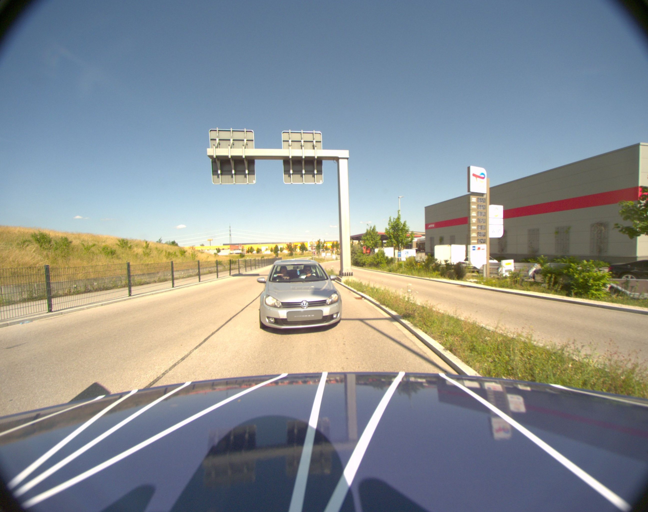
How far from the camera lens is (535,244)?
23.3 metres

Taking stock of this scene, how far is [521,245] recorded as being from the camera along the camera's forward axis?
970 inches

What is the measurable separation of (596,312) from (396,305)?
5313 millimetres

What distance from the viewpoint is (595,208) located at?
18685mm

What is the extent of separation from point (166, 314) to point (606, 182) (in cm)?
3014

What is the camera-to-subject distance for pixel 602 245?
59.9 feet

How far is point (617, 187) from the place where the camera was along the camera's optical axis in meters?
17.4

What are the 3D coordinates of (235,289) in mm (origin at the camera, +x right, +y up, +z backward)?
(-4688, -1607, -11897)

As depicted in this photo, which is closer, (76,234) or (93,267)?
(93,267)

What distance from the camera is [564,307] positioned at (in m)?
6.83

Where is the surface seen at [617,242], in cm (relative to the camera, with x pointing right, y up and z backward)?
(2249, 122, -1753)

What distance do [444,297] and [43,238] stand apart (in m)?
27.3

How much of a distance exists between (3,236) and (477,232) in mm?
32872

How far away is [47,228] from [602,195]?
176 ft

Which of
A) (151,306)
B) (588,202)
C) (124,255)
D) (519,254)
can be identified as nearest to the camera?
(151,306)

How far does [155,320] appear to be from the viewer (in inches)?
247

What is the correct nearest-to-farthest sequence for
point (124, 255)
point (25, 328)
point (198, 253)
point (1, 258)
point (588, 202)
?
point (25, 328), point (1, 258), point (588, 202), point (124, 255), point (198, 253)

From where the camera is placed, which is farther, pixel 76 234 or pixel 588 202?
pixel 76 234

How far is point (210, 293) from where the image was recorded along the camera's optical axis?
35.2 ft

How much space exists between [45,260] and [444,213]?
43.6 m

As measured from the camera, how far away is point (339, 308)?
4900mm

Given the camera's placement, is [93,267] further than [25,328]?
Yes

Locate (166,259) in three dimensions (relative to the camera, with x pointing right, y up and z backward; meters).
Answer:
(-19.69, -0.09, -28.27)
